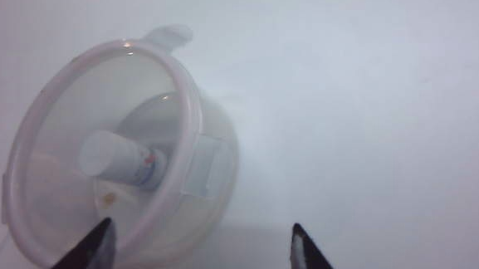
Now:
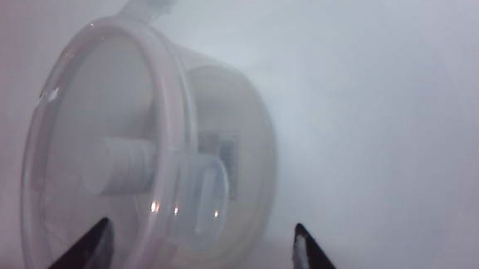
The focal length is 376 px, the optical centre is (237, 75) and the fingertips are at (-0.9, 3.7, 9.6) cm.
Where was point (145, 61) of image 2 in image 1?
[167, 75]
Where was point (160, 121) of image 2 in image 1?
[182, 112]
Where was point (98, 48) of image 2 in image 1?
[108, 62]
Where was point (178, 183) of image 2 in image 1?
[194, 153]
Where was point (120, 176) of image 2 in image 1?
[117, 161]
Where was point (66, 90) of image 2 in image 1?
[63, 91]
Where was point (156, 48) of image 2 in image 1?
[180, 67]
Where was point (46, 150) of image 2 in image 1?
[34, 138]
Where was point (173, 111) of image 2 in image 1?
[193, 107]
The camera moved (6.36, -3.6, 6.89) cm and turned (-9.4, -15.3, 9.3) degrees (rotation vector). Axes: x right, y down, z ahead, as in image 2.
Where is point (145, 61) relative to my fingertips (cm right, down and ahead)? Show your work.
Same point in image 1: (167, 75)
Lens distortion: small
Corrected for the turn = (167, 75) rotated by (9.4, 15.3, -9.3) degrees = (264, 16)
Shift in x = 264 - 145 = 119 px
Pixels from centre = 264 - 237 = 27 px
Depth = (focal length * move right - pixels from centre * move ahead) / shift = (376 * 6.36 - 27 * 6.89) / 119 = (2391.36 - 186.03) / 119 = 2205.33 / 119 = 18.5 cm
Right of the camera = (x - centre x) * depth / focal length = (145 - 237) * 18.5 / 376 = -4.5 cm
Down from the camera = (y - centre y) * depth / focal length = (61 - 75) * 18.5 / 376 = -0.7 cm
From the fingertips = (right, down, depth) - fingertips = (-4.5, -0.7, 18.5) - (-0.9, 3.7, 9.6) = (-3.6, -4.4, 8.9) cm
Between the fingers? no
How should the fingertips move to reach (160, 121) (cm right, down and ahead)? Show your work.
Same point in image 1: (182, 112)
Lens distortion: small
Corrected for the turn = (182, 112) rotated by (9.4, 15.3, -9.3) degrees = (284, 50)
Shift in x = 284 - 160 = 124 px
Pixels from centre = 284 - 237 = 47 px
Depth = (focal length * move right - pixels from centre * move ahead) / shift = (376 * 6.36 - 47 * 6.89) / 124 = (2391.36 - 323.83) / 124 = 2067.53 / 124 = 16.7 cm
Right of the camera = (x - centre x) * depth / focal length = (160 - 237) * 16.7 / 376 = -3.4 cm
Down from the camera = (y - centre y) * depth / focal length = (121 - 75) * 16.7 / 376 = 2.0 cm
From the fingertips = (right, down, depth) - fingertips = (-3.4, 2.0, 16.7) - (-0.9, 3.7, 9.6) = (-2.5, -1.7, 7.1) cm
Between the fingers? no
